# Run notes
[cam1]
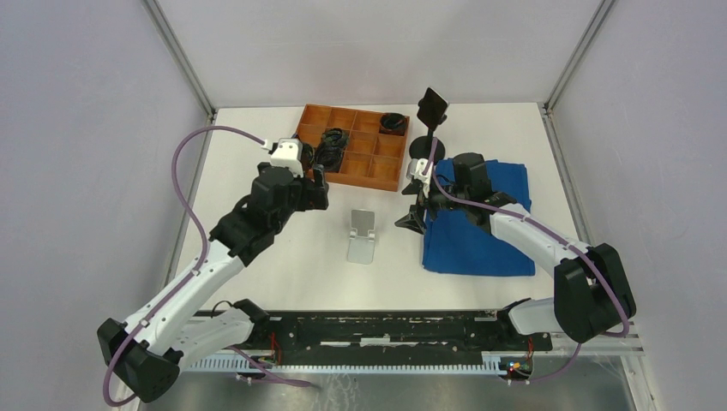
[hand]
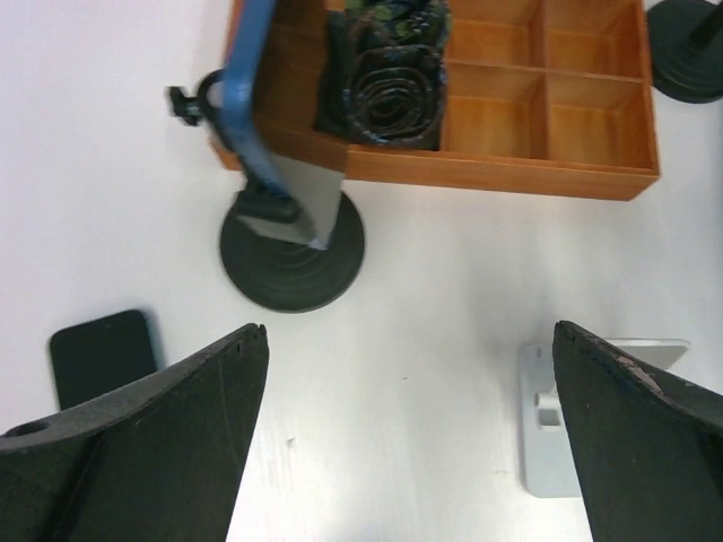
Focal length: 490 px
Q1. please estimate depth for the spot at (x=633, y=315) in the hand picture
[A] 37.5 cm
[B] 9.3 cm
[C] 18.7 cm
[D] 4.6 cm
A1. A

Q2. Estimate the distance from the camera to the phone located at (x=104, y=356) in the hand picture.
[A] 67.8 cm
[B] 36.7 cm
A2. B

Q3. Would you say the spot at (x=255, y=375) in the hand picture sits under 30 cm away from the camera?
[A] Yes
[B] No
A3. A

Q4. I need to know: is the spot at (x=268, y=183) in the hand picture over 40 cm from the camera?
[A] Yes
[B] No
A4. B

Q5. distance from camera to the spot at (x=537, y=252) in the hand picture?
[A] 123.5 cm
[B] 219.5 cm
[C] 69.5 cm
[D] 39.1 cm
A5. D

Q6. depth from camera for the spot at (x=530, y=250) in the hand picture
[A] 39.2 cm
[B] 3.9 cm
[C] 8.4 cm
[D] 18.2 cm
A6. A

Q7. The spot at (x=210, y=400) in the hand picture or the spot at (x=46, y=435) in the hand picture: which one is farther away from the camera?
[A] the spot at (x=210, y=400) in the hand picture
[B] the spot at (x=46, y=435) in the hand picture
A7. A

